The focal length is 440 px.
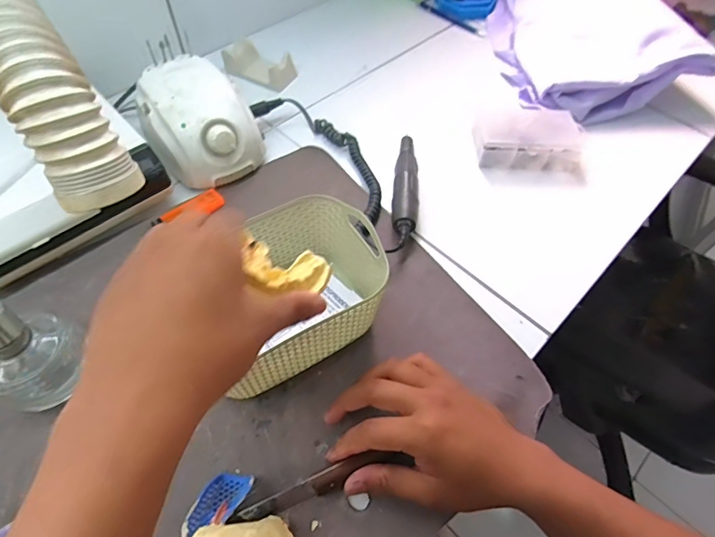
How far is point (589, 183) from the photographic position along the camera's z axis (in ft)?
1.677

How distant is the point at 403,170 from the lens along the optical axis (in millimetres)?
492

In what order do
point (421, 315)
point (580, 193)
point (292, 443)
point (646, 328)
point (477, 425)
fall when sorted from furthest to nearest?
point (646, 328) > point (580, 193) > point (421, 315) > point (292, 443) > point (477, 425)

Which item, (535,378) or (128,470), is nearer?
(128,470)

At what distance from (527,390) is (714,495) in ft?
4.484

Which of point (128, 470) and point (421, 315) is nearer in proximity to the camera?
point (128, 470)

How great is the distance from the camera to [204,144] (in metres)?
0.460

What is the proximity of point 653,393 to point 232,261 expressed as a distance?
0.638 metres

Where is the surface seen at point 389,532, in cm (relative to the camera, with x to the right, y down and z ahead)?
(2.3, 19.0, 31.8)

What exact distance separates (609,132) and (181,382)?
611 millimetres

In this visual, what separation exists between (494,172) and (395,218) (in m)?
0.159

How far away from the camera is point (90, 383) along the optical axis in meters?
0.191

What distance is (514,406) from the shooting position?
14.62 inches

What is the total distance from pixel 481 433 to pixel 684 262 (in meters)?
0.867

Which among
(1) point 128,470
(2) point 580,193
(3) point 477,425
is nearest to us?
(1) point 128,470

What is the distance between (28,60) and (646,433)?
94.2 cm

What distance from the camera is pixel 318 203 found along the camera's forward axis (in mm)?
385

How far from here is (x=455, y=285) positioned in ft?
1.415

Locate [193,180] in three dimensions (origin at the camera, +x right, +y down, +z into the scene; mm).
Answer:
(-177, -95, 475)

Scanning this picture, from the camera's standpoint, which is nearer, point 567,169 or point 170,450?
point 170,450

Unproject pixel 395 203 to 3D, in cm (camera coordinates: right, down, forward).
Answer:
(4.0, -6.8, 46.6)

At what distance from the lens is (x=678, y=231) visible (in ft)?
4.781

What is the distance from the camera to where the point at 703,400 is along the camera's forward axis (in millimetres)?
615
